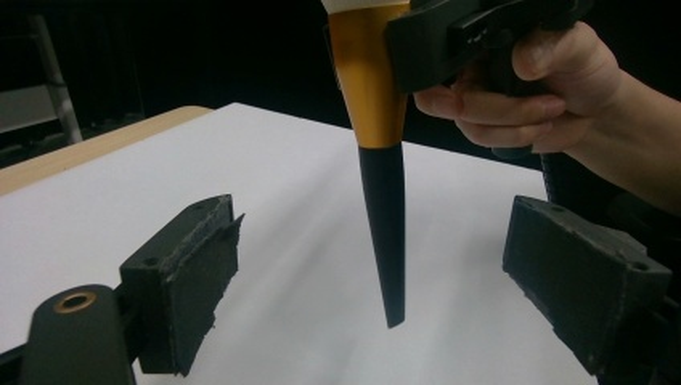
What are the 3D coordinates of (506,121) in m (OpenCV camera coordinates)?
(0.090, -0.038, 0.185)

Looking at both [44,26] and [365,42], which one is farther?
[44,26]

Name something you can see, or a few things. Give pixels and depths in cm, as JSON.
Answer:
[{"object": "brush handle", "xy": [384, 233], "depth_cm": 14.0}]

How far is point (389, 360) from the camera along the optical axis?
0.22m

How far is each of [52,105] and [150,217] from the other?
65.17 inches

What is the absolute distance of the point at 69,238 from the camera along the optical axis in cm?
28.3

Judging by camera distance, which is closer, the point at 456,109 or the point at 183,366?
the point at 183,366

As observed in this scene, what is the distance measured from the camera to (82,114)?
1.93m

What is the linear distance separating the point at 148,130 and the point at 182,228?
1.708 ft

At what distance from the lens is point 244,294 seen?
9.89 inches

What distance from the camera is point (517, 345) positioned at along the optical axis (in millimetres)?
238

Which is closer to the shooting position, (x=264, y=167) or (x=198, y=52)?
(x=264, y=167)

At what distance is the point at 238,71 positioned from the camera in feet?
4.33

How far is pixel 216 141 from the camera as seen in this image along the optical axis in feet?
1.53

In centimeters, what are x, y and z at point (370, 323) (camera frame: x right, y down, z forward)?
(2.2, 9.2, 24.1)

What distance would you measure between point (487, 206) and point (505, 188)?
61mm

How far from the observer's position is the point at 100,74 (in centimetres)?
192.9

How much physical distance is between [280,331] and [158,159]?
286mm
